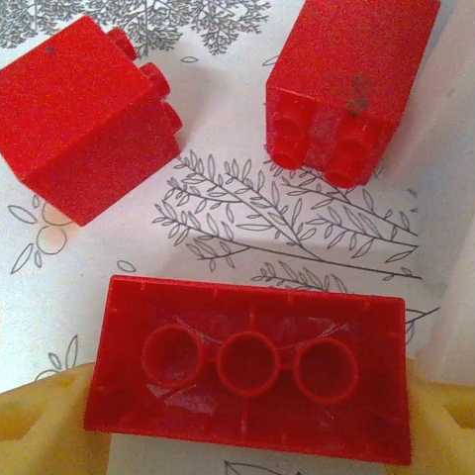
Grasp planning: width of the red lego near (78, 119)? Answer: 0.04 metres
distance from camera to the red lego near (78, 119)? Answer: 0.09 metres
